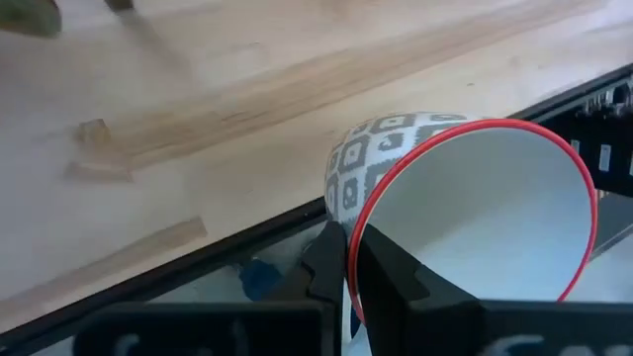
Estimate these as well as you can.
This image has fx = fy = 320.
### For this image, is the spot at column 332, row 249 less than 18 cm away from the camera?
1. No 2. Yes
2

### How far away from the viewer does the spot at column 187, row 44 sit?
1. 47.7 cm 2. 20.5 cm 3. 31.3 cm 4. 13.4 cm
2

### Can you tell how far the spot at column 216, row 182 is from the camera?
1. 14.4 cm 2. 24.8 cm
2

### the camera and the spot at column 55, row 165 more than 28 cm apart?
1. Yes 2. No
2

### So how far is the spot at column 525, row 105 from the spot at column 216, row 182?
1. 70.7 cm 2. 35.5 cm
2

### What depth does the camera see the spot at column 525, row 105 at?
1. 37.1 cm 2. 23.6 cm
1

